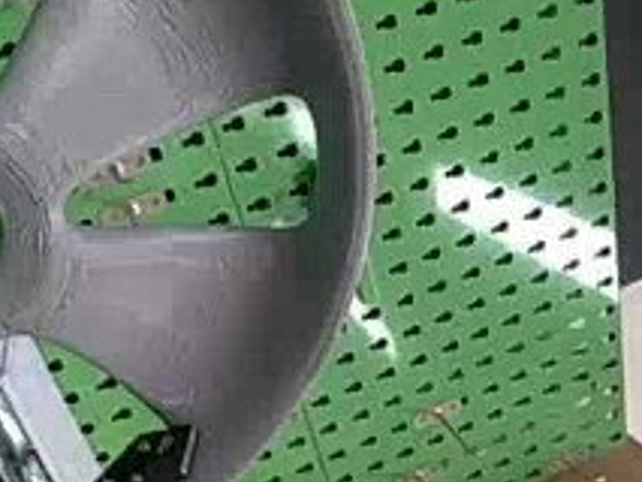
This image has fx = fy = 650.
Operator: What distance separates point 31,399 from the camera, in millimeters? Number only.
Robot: 616
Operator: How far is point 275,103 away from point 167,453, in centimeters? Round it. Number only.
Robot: 55
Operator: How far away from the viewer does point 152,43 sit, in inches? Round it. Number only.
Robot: 8
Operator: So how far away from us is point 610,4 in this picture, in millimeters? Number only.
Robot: 914
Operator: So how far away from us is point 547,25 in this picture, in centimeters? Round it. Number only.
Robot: 81
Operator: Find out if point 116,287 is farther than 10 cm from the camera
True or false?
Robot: true
